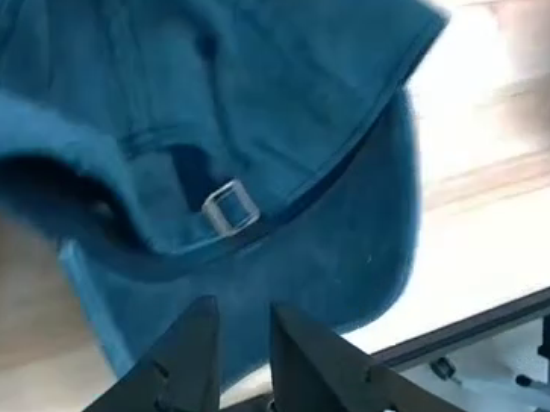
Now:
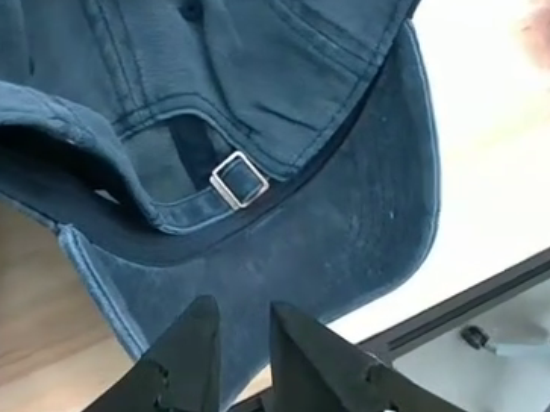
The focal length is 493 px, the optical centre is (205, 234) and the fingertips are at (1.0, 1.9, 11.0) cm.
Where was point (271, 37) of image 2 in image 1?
[276, 82]
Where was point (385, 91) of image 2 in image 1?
[376, 144]
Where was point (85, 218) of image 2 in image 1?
[84, 236]
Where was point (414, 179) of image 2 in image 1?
[393, 228]
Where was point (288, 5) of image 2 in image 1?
[295, 55]
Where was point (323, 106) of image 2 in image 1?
[317, 151]
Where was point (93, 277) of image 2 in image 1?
[86, 289]
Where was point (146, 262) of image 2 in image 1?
[135, 278]
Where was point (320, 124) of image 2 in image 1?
[313, 167]
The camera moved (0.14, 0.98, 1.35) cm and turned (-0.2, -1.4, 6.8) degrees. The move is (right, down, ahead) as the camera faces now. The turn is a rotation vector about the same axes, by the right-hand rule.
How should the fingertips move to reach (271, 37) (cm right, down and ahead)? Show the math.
Same point in image 1: (276, 82)
Lens distortion: small
Without the rotation = (276, 82) rotated by (0.2, 1.4, -6.8) degrees = (270, 72)
Disparity in y = 72 - 37 = 35 px
Pixels from centre = 72 - 234 = -162 px
Depth = (focal length × move down - pixels from centre × move ahead) / disparity = (493 × 0.98 - (-162) × 1.35) / 35 = (483.14 - (-218.7)) / 35 = 701.84 / 35 = 20.1 cm
Right of the camera = (x - centre x) × depth / focal length = (271 - 205) × 20.1 / 493 = 2.7 cm
Down from the camera = (y - centre y) × depth / focal length = (37 - 234) × 20.1 / 493 = -8.0 cm
From the fingertips = (right, down, depth) - fingertips = (2.7, -8.0, 20.1) - (1.0, 1.9, 11.0) = (1.7, -9.9, 9.1) cm
Between the fingers? no
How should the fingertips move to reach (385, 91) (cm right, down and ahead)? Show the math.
Same point in image 1: (376, 144)
Lens distortion: small
Without the rotation = (376, 144) rotated by (0.2, 1.4, -6.8) degrees = (378, 121)
Disparity in y = 121 - 91 = 30 px
Pixels from centre = 121 - 234 = -113 px
Depth = (focal length × move down - pixels from centre × move ahead) / disparity = (493 × 0.98 - (-113) × 1.35) / 30 = (483.14 - (-152.55)) / 30 = 635.69 / 30 = 21.2 cm
Right of the camera = (x - centre x) × depth / focal length = (385 - 205) × 21.2 / 493 = 7.7 cm
Down from the camera = (y - centre y) × depth / focal length = (91 - 234) × 21.2 / 493 = -6.1 cm
From the fingertips = (right, down, depth) - fingertips = (7.7, -6.1, 21.2) - (1.0, 1.9, 11.0) = (6.7, -8.0, 10.2) cm
Between the fingers? no
